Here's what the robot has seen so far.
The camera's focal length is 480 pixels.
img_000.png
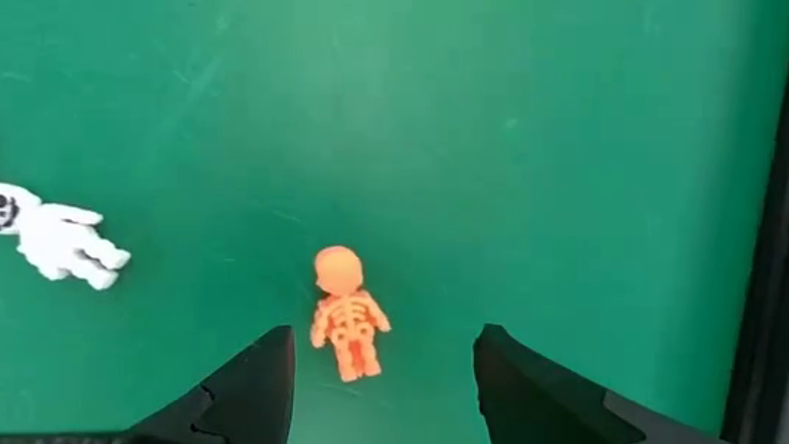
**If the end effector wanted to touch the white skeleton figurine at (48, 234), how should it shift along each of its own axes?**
left 0.094m, then up 0.018m, then forward 0.031m

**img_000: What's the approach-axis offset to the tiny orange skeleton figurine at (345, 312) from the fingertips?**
0.030m

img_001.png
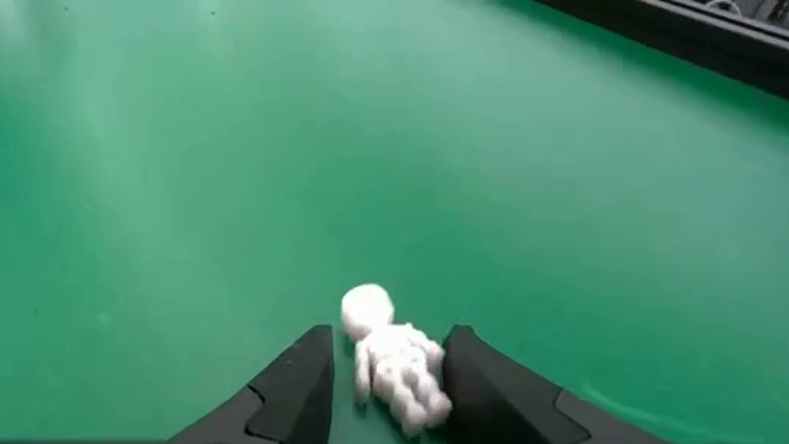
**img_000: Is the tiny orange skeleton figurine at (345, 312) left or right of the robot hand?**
left

